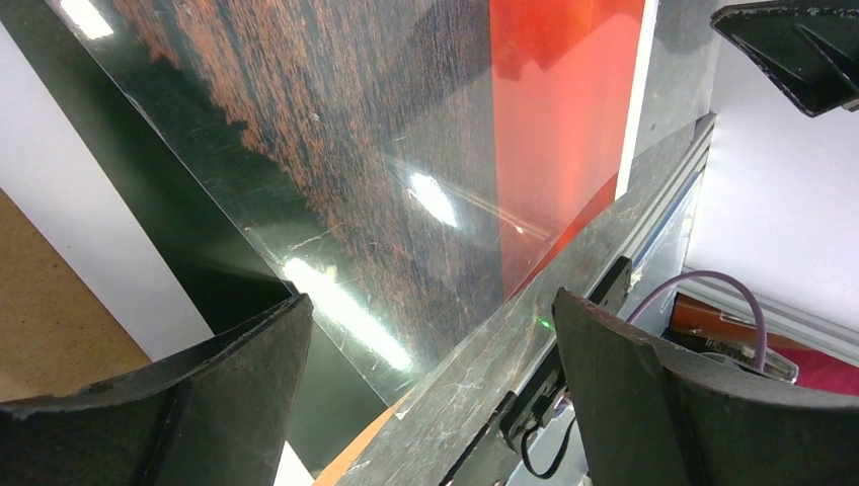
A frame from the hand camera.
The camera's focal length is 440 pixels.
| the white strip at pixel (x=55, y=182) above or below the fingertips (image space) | above |
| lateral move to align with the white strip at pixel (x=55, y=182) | left by 7.6 centimetres |
